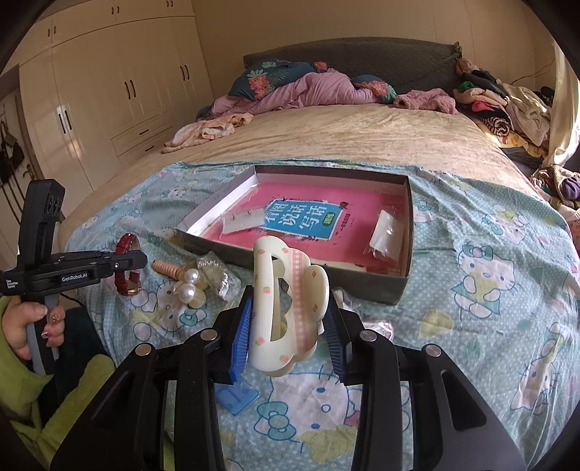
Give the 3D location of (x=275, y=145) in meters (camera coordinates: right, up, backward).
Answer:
(-0.040, 0.290, -0.658)

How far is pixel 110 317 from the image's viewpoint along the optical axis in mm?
237

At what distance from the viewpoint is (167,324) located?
0.731 ft

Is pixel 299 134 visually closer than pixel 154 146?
Yes

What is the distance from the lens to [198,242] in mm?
272

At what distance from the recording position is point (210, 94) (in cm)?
245.1

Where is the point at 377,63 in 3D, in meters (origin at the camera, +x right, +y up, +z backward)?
(0.757, 1.467, -1.333)

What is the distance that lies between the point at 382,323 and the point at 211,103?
3.24 m

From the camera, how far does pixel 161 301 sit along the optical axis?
0.822 ft

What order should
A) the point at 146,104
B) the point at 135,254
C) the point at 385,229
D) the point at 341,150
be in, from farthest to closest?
the point at 146,104 > the point at 341,150 > the point at 385,229 > the point at 135,254

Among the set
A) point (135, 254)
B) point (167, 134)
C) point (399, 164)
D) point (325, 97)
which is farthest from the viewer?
point (167, 134)

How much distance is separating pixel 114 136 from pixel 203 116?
112.8 cm

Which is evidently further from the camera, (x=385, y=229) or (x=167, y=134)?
(x=167, y=134)

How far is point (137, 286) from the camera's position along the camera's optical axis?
0.686 feet

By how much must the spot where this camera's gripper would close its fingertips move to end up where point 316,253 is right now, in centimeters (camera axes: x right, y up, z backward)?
(3.3, 1.8, -13.6)

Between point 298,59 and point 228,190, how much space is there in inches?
80.12

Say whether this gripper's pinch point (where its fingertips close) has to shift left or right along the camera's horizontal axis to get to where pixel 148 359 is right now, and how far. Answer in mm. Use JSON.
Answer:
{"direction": "left", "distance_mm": 50}

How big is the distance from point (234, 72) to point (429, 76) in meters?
2.18

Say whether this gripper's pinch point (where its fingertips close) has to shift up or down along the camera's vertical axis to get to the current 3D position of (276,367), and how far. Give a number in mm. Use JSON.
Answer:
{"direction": "down", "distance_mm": 27}

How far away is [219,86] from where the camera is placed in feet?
7.70

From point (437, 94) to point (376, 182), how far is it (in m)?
1.39

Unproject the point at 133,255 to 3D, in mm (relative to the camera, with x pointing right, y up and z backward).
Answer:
(-170, -20, -201)

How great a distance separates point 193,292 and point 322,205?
22.5 centimetres

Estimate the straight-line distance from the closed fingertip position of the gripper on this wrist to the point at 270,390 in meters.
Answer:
0.10

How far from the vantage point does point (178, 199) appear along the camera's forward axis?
0.47 meters

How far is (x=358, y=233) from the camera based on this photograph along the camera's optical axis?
27.9 centimetres

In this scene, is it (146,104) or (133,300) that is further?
(146,104)
